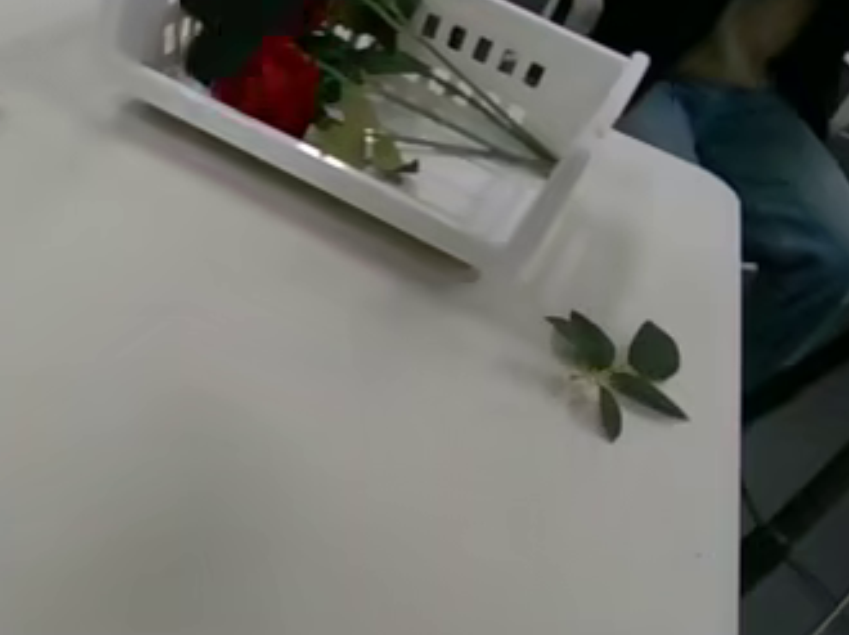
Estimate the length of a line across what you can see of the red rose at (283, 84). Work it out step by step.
True size ≈ 6.4 cm
Endpoints: (252, 116), (310, 58)
Size in pixels = √((310 − 252)² + (116 − 58)²) = 82 px
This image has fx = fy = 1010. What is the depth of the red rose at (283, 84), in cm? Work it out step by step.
Depth = focal length × true size ÷ size in pixels = 1010 × 6.4 ÷ 82 = 78.8 cm
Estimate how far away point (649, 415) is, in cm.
67.6
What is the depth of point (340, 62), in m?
0.813
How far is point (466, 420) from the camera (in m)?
0.616
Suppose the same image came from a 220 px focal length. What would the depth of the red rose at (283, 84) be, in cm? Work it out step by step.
Depth = focal length × true size ÷ size in pixels = 220 × 6.4 ÷ 82 = 17.2 cm
